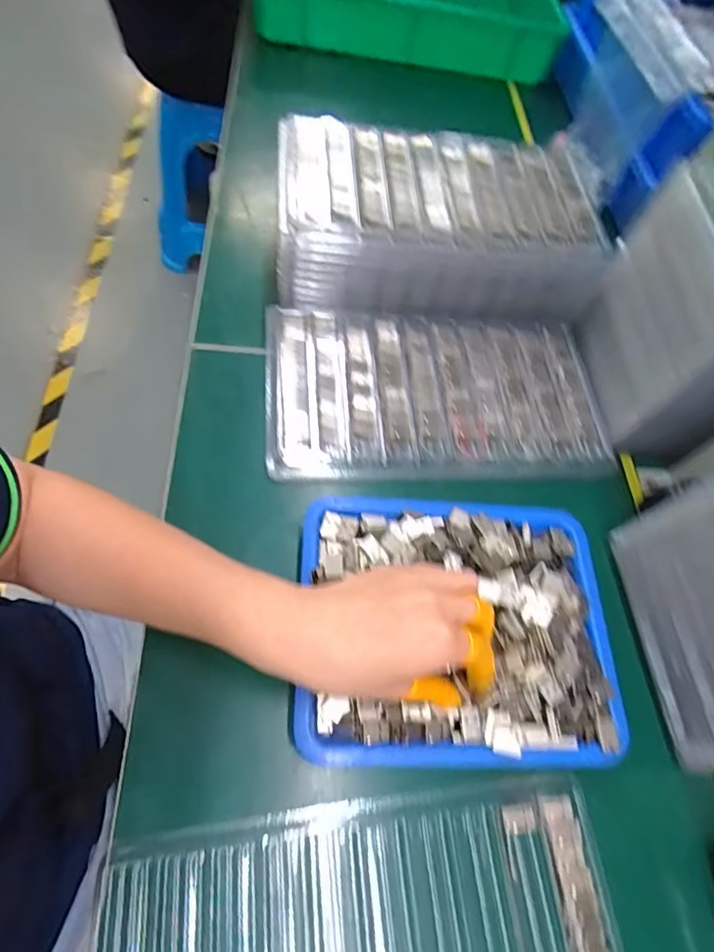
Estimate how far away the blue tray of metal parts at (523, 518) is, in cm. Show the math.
Edge pixels: (291, 711), (626, 711)
Actual size ~ 22.8 cm
Size in pixels = 626 - 291 = 335 px
Focal length ~ 510 px
Distance from the camera = focal length * actual size / size in pixels = 510 * 22.8 / 335 = 34.7 cm
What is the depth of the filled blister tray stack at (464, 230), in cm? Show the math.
Edge pixels: (278, 229), (612, 249)
Actual size ~ 31.8 cm
Size in pixels = sqrt((612 - 278)**2 + (249 - 229)**2) = 335 px
Distance from the camera = focal length * actual size / size in pixels = 510 * 31.8 / 335 = 48.4 cm
